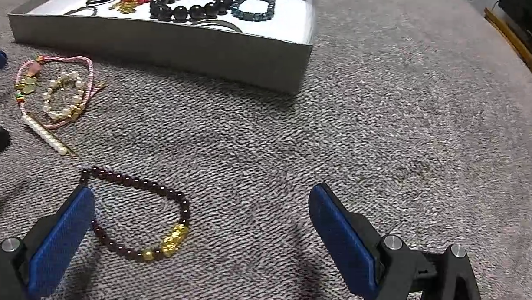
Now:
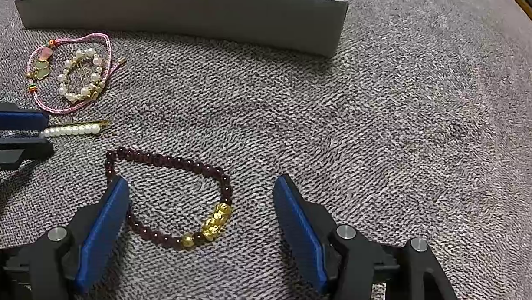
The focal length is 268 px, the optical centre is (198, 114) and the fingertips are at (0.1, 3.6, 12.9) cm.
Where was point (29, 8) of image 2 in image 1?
[20, 23]
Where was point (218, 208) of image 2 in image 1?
[176, 228]
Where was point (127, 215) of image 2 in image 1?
[94, 227]
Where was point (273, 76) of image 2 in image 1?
[237, 111]
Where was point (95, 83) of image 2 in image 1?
[76, 105]
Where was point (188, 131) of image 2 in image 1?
[156, 157]
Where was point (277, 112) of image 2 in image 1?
[238, 144]
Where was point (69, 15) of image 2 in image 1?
[57, 35]
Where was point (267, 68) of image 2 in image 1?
[233, 103]
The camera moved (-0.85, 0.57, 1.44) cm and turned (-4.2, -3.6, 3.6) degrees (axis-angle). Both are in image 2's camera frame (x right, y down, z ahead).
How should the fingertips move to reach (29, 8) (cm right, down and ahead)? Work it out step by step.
Match in image 1: (20, 23)
Lens distortion: too large to triangulate
Depth: about 20.3 cm
Right of the camera: about -16.2 cm
Down from the camera: about -10.1 cm
From the fingertips = (right, down, depth) - fingertips = (-16.2, -10.1, 20.3) - (0.1, 3.6, 12.9) = (-16.3, -13.7, 7.4) cm
Between the fingers? no
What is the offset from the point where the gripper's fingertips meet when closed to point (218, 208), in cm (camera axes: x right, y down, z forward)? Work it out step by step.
Match in image 1: (176, 228)
Lens distortion: too large to triangulate
Depth: about 11.6 cm
Right of the camera: about 0.9 cm
Down from the camera: about 4.3 cm
From the fingertips = (right, down, depth) - fingertips = (0.9, 4.3, 11.6) - (0.1, 3.6, 12.9) = (0.8, 0.7, -1.3) cm
Between the fingers? yes
